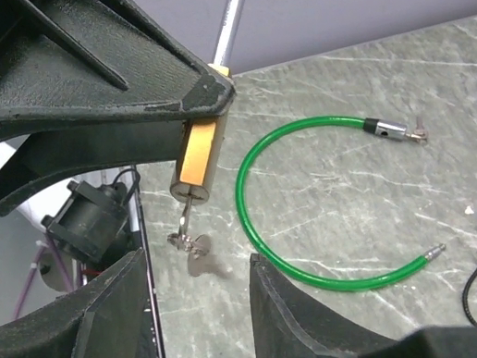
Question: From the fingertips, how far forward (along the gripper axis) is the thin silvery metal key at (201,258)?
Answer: 8.8 in

